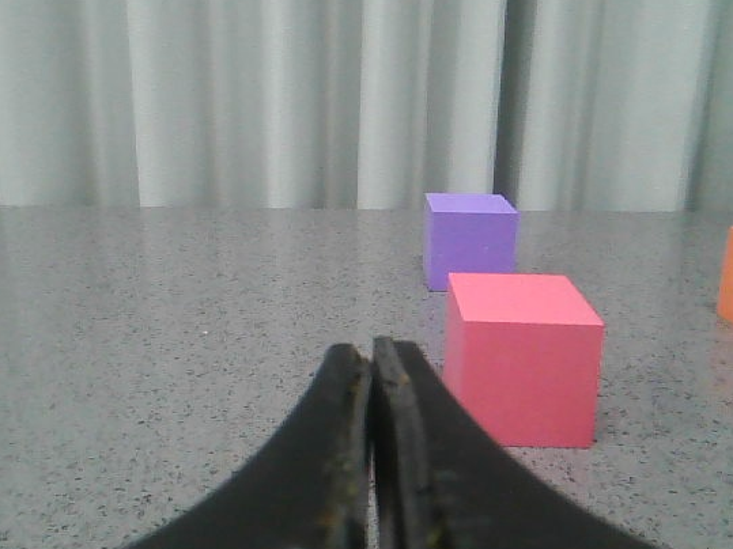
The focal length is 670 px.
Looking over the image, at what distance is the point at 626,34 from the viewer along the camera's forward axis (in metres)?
0.663

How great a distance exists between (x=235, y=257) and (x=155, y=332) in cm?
14.8

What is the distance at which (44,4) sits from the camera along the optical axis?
64.3 cm

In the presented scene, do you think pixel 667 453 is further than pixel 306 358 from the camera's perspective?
No

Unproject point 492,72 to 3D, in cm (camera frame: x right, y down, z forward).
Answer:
(12.3, -19.7, 64.4)

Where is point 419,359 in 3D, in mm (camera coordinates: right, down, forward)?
(8, 13, 104)

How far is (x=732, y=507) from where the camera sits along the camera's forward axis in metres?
0.275

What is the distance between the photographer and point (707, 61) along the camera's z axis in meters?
0.659

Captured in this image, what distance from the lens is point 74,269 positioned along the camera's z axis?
0.517 meters

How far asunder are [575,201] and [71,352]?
0.541 meters

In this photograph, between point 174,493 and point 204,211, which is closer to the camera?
point 174,493

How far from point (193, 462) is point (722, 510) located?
0.216m

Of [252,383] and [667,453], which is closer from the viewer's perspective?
[667,453]

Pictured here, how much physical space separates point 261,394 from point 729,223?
55.6 centimetres

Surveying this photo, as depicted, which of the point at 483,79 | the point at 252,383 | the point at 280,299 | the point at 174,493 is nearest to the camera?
the point at 174,493

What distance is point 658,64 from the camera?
2.178 feet

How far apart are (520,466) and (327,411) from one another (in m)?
0.026

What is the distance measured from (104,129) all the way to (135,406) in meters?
0.454

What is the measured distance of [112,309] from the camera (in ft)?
1.460

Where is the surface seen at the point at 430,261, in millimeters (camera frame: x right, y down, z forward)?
(46, -9, 481)

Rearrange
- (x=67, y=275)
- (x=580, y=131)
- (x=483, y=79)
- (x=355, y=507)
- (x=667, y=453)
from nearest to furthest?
(x=355, y=507) → (x=667, y=453) → (x=67, y=275) → (x=483, y=79) → (x=580, y=131)

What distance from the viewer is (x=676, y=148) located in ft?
2.264

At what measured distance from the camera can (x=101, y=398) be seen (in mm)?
341
